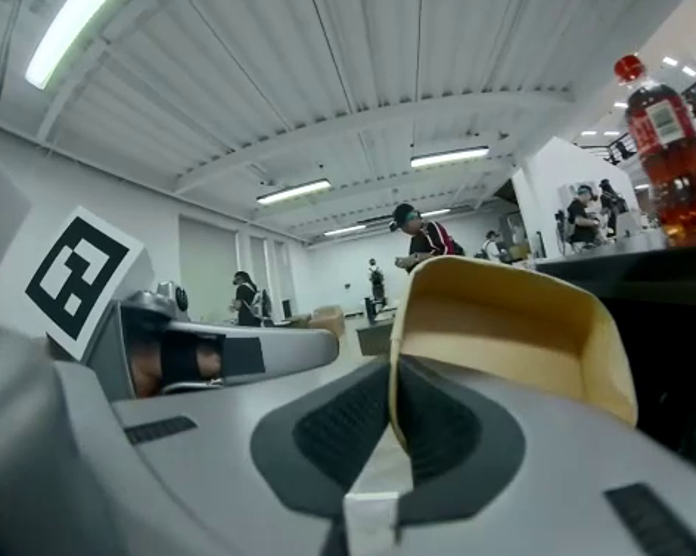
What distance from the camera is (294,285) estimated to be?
594.4 cm

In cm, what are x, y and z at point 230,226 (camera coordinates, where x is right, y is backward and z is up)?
(-238.0, -428.8, 96.7)

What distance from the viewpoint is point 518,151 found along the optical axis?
2.90 meters

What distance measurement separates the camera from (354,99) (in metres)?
1.89

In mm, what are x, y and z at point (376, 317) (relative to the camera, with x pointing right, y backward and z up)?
(247, -1966, -355)

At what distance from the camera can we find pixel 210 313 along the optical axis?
364.1cm

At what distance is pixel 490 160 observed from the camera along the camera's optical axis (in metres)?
3.30

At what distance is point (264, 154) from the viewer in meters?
2.37

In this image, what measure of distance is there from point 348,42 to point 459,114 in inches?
68.78

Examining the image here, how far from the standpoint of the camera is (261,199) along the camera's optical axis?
3.33 m

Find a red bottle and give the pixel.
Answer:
(667, 157)

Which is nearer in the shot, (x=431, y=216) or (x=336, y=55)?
(x=336, y=55)

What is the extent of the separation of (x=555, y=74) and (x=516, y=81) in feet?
1.75

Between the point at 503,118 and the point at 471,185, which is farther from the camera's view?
the point at 471,185

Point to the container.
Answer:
(507, 326)

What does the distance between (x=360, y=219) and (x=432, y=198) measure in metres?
1.80

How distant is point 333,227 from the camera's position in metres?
5.32

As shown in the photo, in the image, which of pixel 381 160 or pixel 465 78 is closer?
pixel 465 78

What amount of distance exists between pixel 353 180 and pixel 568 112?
363.7 centimetres
